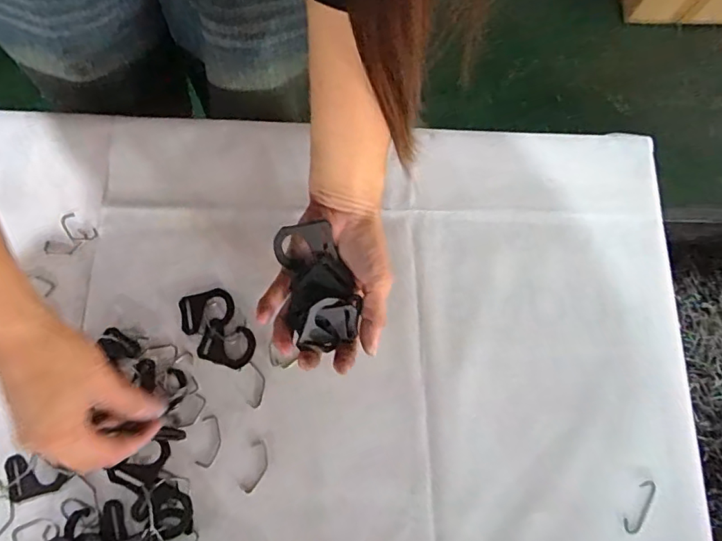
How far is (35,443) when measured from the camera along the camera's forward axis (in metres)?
0.276

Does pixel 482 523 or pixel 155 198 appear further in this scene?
pixel 155 198

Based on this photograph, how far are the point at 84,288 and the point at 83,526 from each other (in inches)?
7.31

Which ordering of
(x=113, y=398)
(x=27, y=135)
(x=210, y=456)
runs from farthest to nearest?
(x=27, y=135) > (x=210, y=456) > (x=113, y=398)

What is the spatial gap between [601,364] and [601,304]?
0.052 meters

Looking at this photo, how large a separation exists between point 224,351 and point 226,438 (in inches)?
2.68

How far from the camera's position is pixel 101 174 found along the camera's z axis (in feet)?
1.455

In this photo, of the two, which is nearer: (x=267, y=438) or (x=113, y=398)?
(x=113, y=398)

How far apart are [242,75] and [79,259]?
0.712 ft

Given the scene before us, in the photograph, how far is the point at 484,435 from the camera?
407 millimetres

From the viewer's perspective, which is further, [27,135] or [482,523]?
[27,135]

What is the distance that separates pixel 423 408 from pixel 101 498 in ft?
0.848

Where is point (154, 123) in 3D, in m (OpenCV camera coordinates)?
(-0.192, -0.136, 0.462)

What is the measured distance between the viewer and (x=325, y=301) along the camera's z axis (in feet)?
1.185

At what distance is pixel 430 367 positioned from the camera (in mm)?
420

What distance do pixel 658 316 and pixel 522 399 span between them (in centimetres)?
14.3

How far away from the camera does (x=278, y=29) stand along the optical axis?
436 mm

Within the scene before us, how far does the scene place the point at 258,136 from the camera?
18.17 inches

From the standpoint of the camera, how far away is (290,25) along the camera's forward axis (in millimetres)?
439

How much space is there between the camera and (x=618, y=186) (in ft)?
1.587

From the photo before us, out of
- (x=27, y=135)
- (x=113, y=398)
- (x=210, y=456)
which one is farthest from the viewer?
(x=27, y=135)

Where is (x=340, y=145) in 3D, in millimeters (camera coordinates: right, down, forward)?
(-14, -83, 339)

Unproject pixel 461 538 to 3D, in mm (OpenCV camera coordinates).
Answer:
(76, 204, 386)
